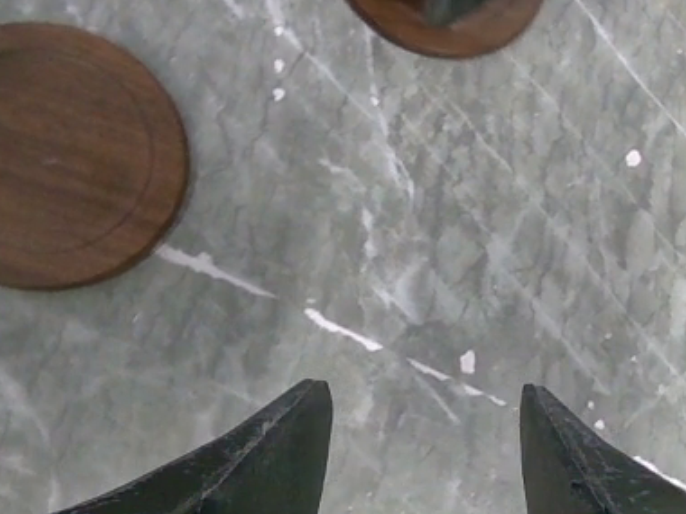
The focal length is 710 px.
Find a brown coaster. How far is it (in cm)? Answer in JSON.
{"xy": [38, 150], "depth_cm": 23.0}
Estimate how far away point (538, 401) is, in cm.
13.7
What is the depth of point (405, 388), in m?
0.263
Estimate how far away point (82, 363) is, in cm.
23.4
